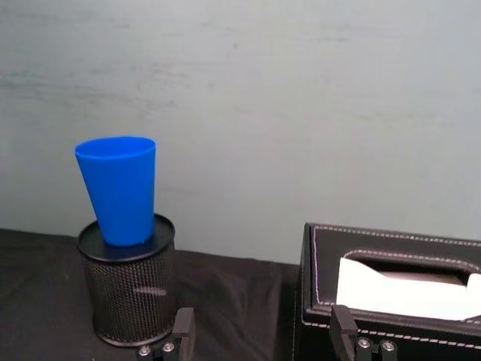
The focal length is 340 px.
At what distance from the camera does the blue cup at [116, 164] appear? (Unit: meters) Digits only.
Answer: 0.246
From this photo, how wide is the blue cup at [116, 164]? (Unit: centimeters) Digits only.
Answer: 5.0
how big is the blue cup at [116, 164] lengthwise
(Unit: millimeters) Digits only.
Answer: 95
